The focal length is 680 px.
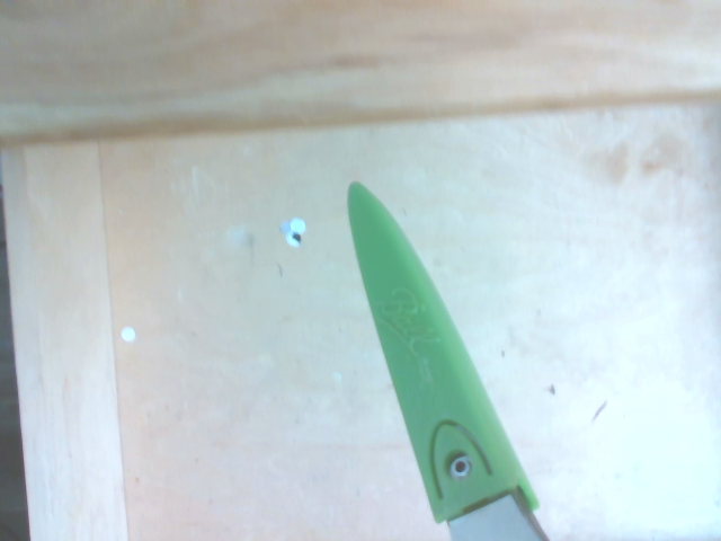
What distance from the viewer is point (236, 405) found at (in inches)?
16.40

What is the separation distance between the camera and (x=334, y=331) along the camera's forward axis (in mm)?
413

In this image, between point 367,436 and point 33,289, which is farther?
point 367,436

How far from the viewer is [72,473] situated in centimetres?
38.5

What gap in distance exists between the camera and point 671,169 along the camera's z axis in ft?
1.327

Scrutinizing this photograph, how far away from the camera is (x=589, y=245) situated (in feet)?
1.338

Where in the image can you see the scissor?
(423,361)

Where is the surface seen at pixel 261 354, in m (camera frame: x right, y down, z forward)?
(-0.060, 0.055, 0.415)

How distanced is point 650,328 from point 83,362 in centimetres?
32.9

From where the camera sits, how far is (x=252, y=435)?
0.417m

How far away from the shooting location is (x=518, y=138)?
40.5 centimetres

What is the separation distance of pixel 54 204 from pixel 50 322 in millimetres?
64

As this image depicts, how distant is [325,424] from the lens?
1.366 feet

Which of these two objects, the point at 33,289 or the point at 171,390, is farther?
the point at 171,390

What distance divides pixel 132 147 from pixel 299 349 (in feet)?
0.514

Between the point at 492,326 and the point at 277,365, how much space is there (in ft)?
0.434

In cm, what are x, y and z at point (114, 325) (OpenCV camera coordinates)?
(-14.9, 3.7, 41.3)

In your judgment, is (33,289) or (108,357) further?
(108,357)
